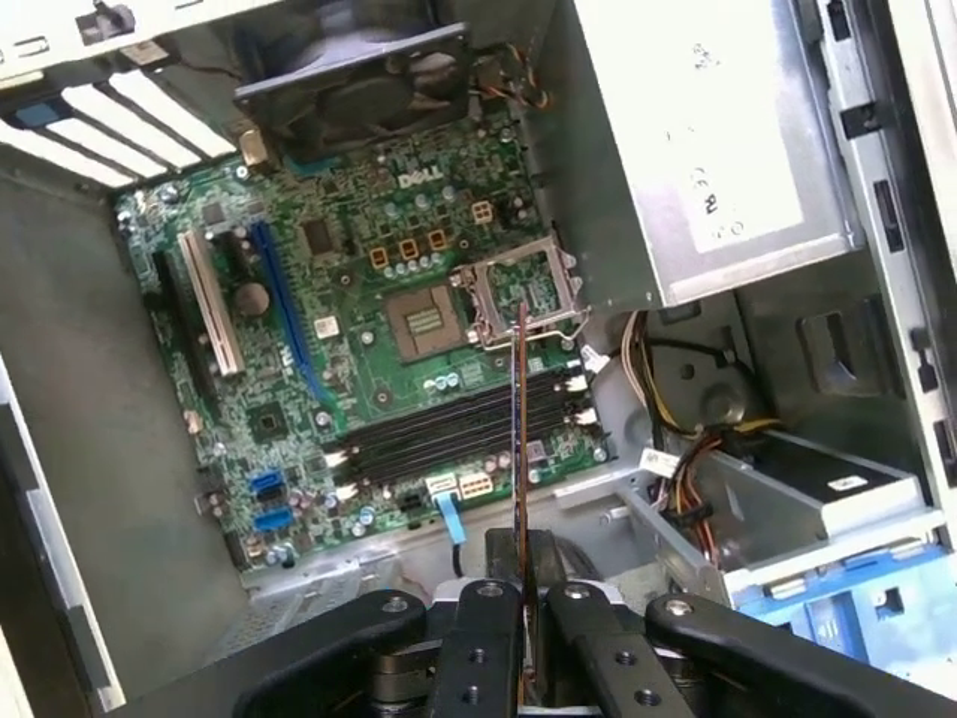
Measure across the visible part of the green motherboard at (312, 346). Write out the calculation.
Physical span ≈ 24.3 cm
Edges: (176, 386), (565, 273)
Span in pixels = sqrt((565 - 176)^2 + (386 - 273)^2) = 405 px
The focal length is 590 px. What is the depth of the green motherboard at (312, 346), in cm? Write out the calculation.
Distance from the camera = focal length * physical span / span in pixels = 590 * 24.3 / 405 = 35.4 cm
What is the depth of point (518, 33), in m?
0.278
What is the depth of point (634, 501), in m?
0.330
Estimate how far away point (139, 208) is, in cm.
35.0
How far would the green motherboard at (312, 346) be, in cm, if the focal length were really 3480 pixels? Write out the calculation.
Distance from the camera = focal length * physical span / span in pixels = 3480 * 24.3 / 405 = 208.8 cm
